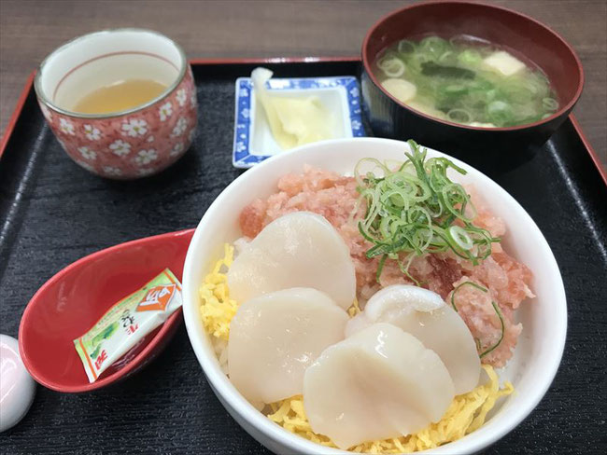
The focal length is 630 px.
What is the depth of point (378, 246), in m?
0.246
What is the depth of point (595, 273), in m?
0.311
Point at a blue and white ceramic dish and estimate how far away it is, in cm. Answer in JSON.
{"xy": [259, 127], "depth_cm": 37.8}
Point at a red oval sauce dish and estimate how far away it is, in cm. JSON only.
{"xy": [90, 304], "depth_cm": 28.8}
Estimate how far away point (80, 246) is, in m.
0.319
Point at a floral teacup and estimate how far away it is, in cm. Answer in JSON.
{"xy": [125, 128], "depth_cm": 30.9}
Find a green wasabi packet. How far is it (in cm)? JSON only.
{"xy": [128, 324], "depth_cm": 27.0}
